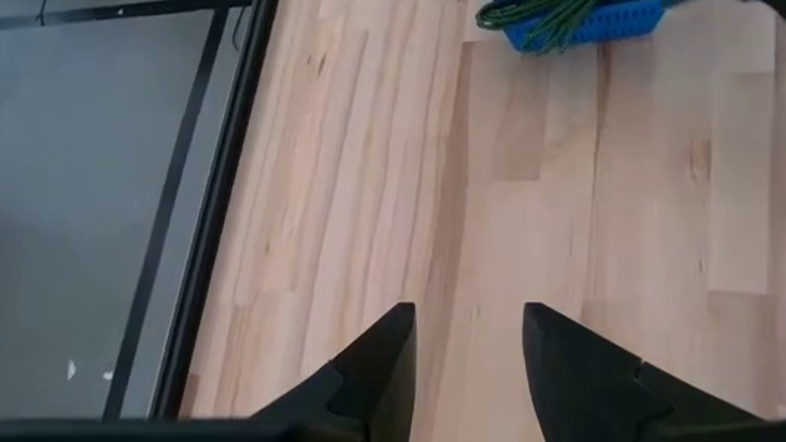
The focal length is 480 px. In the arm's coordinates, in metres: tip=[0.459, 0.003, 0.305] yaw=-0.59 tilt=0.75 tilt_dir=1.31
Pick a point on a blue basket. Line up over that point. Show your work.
Blue basket: pixel (626, 19)
Where the gripper would land: (554, 390)
Offset right in the image ~ 0.091 m
Offset up in the image ~ 0.298 m
Image right, in the arm's axes = (cos(yaw), sin(yaw)) = (cos(-0.59), sin(-0.59)) = (0.831, -0.556)
Image up, in the arm's axes = (-sin(yaw), cos(yaw)) = (0.556, 0.831)
Move = offset right * image right + offset up * image up = 0.091 * (0.831, -0.556) + 0.298 * (0.556, 0.831) = (0.241, 0.197) m
Target = tip + move = (0.459, 0.003) + (0.241, 0.197) = (0.700, 0.200) m
Distance to move = sqrt(0.241**2 + 0.197**2) = 0.311 m
Lined up to begin with (within 0.02 m)? 0.311 >= 0.02, so no
